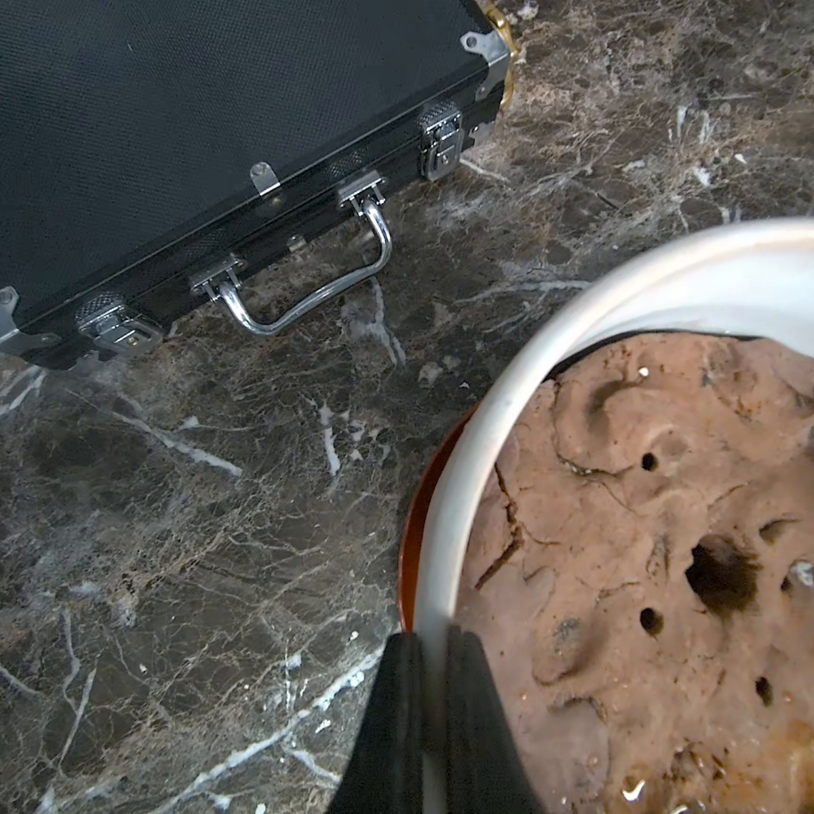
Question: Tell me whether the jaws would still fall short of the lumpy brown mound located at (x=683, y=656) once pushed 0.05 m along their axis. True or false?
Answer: False.

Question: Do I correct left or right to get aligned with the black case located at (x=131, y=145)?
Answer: Left!

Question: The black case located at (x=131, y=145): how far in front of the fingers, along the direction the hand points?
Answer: 0.196 m from the fingertips.

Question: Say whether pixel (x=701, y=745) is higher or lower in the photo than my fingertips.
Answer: In the photo, pixel (x=701, y=745) appears lower than the fingertips.

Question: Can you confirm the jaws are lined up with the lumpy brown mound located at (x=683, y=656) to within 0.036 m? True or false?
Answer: False.

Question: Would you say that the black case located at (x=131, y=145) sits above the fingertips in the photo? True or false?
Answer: True.

